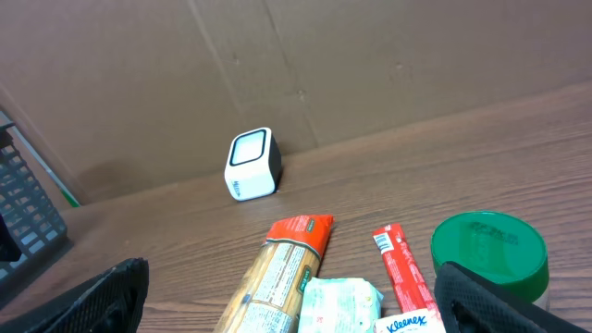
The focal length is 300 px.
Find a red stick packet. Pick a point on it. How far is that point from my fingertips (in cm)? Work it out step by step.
Where the fingertips would meet: at (292, 275), depth ≈ 9.5 cm
Red stick packet: at (412, 291), depth ≈ 26.6 cm
Forward = object depth - fingertip depth = 26.6 - 9.5 = 17.1 cm
Right of the fingertips ≈ 10.6 cm
Down from the fingertips ≈ 7.8 cm
Total distance = √(forward² + right² + down²) = √(17.1² + 10.6² + 7.8²) = 21.6 cm
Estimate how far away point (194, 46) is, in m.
0.61
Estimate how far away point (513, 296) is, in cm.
6.9
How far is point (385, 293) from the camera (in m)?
0.28
